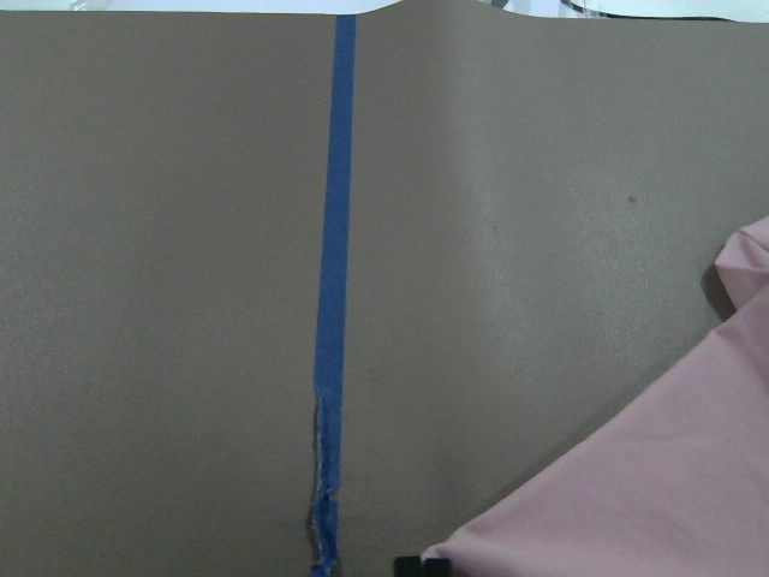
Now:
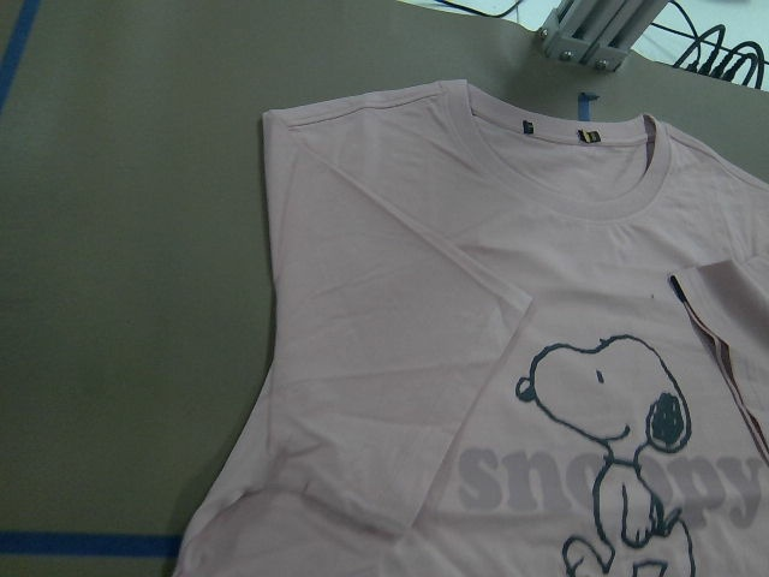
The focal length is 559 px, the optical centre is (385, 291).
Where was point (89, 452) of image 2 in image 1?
out of view
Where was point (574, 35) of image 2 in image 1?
out of view
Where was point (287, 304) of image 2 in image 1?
out of view
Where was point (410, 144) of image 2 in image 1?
out of view
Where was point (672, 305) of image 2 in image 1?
out of view
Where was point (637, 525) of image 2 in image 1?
out of view
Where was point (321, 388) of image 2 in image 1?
out of view
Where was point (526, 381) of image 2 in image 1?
out of view
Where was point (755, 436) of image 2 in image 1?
out of view
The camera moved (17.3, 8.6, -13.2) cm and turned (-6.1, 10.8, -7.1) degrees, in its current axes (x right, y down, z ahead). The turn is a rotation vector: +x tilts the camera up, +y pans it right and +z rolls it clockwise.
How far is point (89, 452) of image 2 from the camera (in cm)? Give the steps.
Match in image 1: out of view, so can't triangulate
Depth ≈ 27.4 cm
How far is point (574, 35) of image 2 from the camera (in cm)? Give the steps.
Match in image 1: out of view, so can't triangulate
Depth ≈ 43.6 cm
